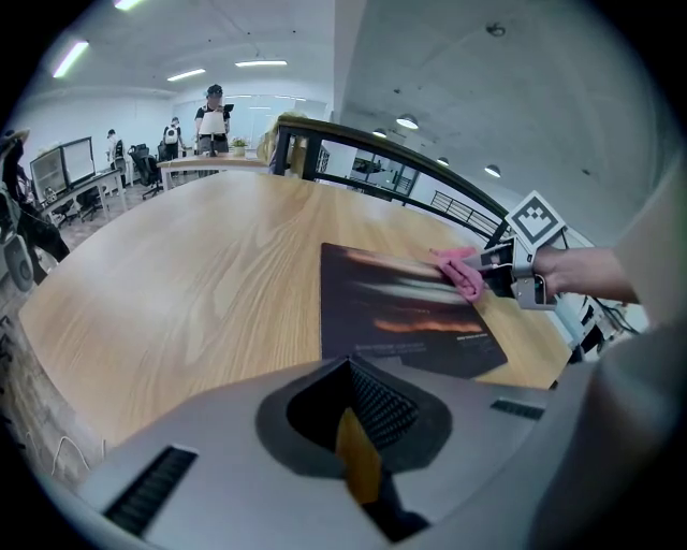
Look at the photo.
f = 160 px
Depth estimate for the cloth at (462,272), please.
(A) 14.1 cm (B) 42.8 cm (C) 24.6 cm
(C)
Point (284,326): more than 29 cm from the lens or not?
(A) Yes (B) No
(B)
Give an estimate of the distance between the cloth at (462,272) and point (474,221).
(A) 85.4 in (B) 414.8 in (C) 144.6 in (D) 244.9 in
(D)
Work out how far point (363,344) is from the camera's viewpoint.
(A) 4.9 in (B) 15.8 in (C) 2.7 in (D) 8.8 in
(A)
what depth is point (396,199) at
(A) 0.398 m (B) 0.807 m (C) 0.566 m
(B)
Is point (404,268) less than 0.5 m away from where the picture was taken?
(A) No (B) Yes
(B)
